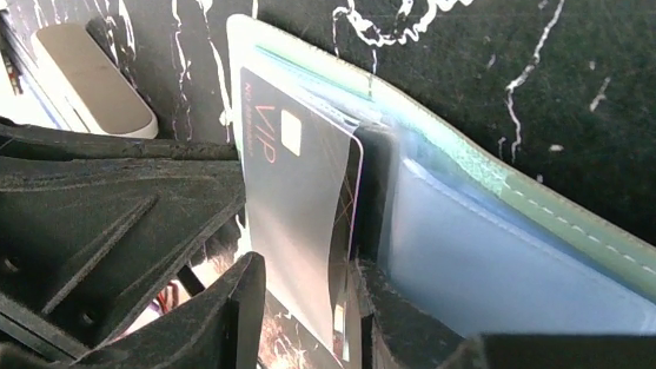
[request] Measured only along the gripper's pointing direction, how far away from the fingertips is the black VIP credit card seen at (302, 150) (millimeters)?
[reply] 19 mm
[request] Gripper aimed at the black VIP credit card, within 10 mm? Write 1 for yes and 0 for no.
[reply] 0
